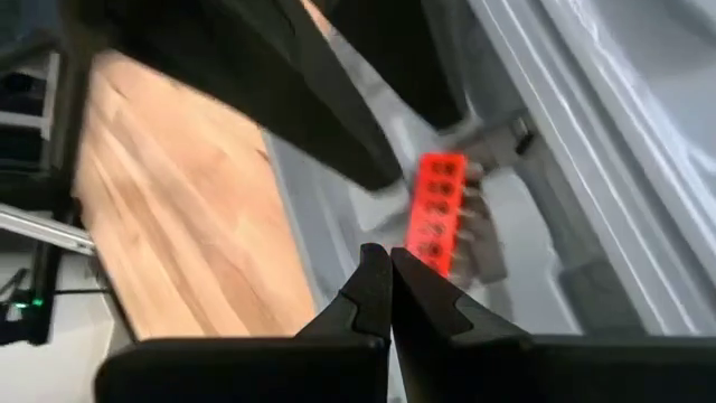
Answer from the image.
[INFO] distance camera to the red holder at <440, 211> (m): 0.129
[INFO] depth at point <128, 218> (m): 0.371
[INFO] nearest to cam (point <129, 26>|point <427, 75>): point <129, 26>
[INFO] distance from camera to point <144, 287> (m): 0.347
